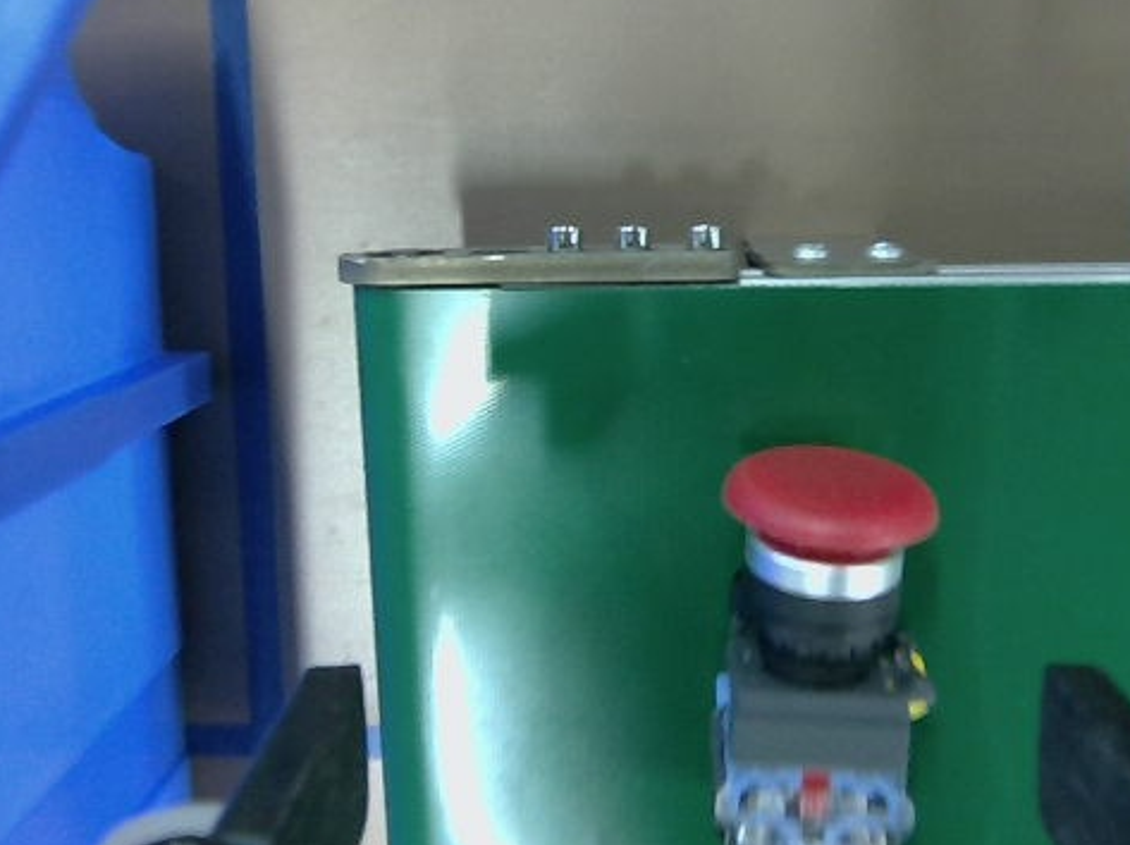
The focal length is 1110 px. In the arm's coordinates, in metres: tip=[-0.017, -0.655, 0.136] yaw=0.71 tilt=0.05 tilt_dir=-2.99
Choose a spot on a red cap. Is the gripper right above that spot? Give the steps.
Red cap: pixel (820, 502)
Where the gripper would land: (704, 541)
Offset right in the image ≈ 0.023 m
Offset up in the image ≈ 0.010 m
Image right, in the arm's axes = (cos(yaw), sin(yaw)) = (cos(0.71), sin(0.71)) = (0.758, 0.652)
Image up, in the arm's axes = (-sin(yaw), cos(yaw)) = (-0.652, 0.758)
Move = offset right × image right + offset up × image up = 0.023 × (0.758, 0.652) + 0.010 × (-0.652, 0.758) = (0.011, 0.023) m
Target = tip + move = (-0.017, -0.655) + (0.011, 0.023) = (-0.006, -0.632) m
Length of the move = √(0.011² + 0.023²) = 0.025 m
Lined up (within 0.02 m)? 0.025 ≥ 0.02, so no
